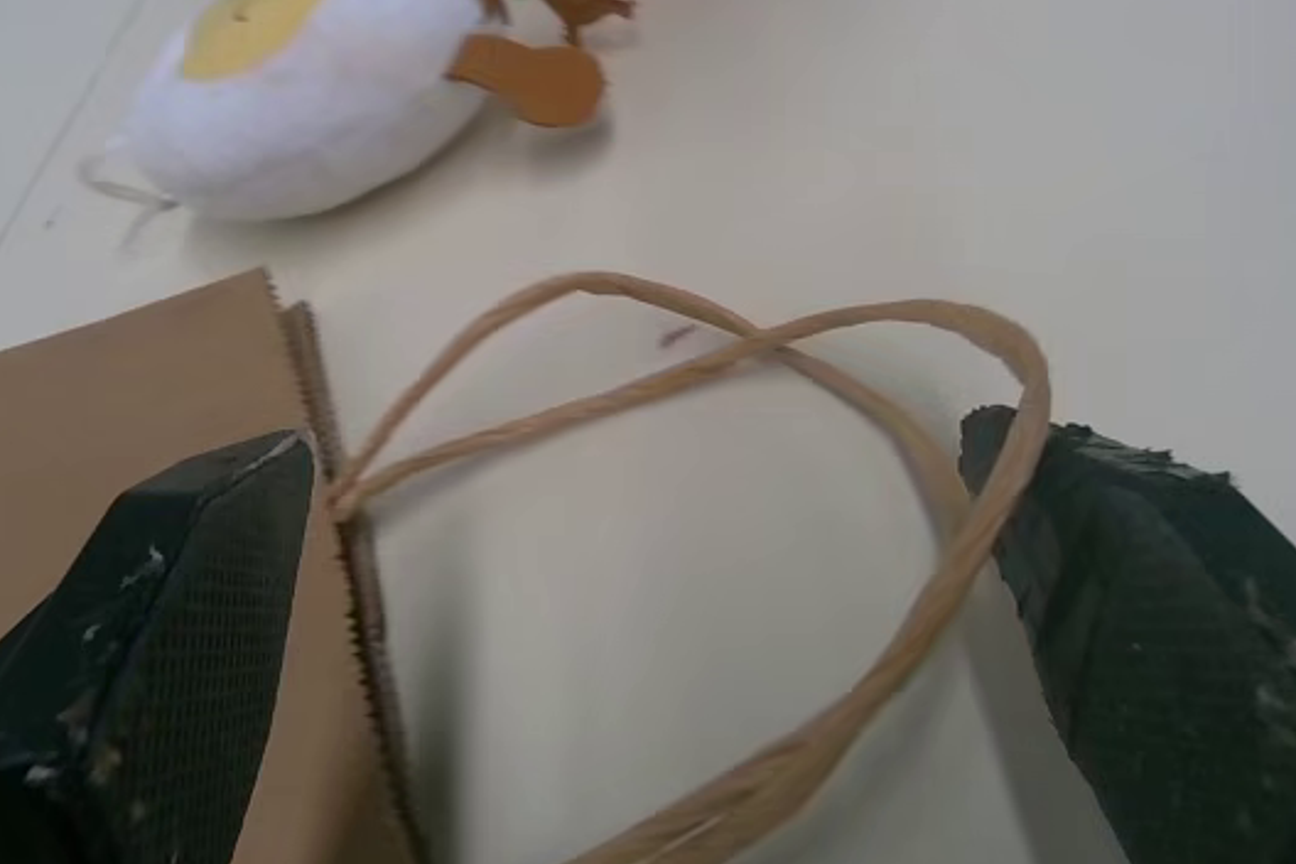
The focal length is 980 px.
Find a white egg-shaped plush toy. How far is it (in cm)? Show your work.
Pixel: (308, 89)
Opposite edges: (141, 167), (482, 4)
Size in pixels = sqrt((482 - 141)**2 + (167 - 4)**2) = 378 px
Real size ~ 8.0 cm
Depth = focal length * real size / size in pixels = 980 * 8.0 / 378 = 20.7 cm
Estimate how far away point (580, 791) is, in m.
0.112
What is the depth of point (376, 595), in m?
0.142
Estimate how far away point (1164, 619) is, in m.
0.069
